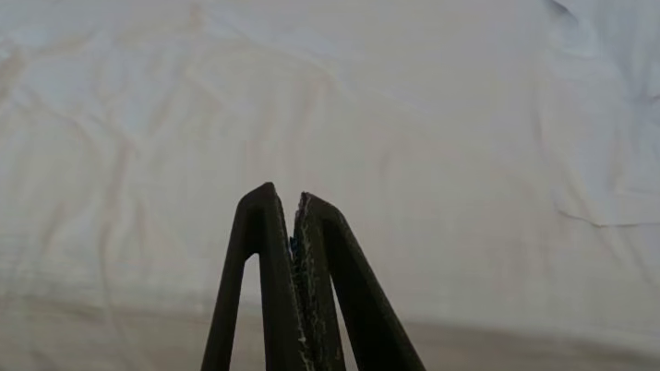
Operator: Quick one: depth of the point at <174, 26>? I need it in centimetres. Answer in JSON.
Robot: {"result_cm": 58.9}
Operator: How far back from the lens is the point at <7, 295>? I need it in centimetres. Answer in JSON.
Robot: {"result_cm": 34.9}
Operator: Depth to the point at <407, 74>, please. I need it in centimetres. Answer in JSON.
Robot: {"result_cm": 51.6}
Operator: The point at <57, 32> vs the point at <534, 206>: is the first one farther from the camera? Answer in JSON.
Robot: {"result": true}
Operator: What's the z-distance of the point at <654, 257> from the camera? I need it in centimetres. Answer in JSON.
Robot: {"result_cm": 37.9}
